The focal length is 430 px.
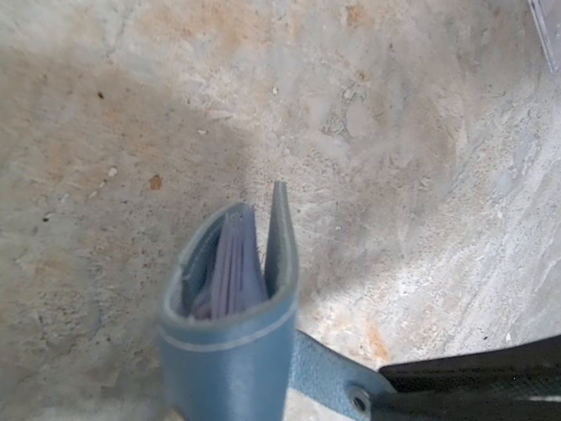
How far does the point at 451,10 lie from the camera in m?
0.19

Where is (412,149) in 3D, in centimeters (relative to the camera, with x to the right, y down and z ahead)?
(5.2, -2.3, 18.5)

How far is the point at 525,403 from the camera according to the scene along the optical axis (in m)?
0.10

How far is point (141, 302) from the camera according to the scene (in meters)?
0.11

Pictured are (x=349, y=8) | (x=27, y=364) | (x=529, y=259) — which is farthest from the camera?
(x=529, y=259)

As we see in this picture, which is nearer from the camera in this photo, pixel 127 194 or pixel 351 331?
pixel 127 194

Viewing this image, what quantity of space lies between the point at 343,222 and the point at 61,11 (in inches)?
4.38

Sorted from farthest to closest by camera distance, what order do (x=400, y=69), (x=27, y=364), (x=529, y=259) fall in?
(x=529, y=259) → (x=400, y=69) → (x=27, y=364)

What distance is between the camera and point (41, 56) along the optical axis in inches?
3.58

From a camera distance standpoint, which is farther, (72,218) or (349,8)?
(349,8)

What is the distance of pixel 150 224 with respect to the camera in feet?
0.37

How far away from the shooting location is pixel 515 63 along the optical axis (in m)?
0.23

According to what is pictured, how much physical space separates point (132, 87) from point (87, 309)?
5.4 cm

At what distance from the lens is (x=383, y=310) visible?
190 mm

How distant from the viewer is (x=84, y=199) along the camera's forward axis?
0.10 metres

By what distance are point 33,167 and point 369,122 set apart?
116 mm

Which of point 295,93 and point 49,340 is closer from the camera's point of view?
point 49,340

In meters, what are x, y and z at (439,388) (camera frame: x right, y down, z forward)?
(0.041, 0.044, 0.119)

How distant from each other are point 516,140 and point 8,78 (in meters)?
0.24

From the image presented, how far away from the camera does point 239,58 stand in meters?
0.12

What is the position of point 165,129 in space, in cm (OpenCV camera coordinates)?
(-3.1, -2.0, 11.2)

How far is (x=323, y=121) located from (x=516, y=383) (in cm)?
8.9

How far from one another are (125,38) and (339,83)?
7.6 centimetres
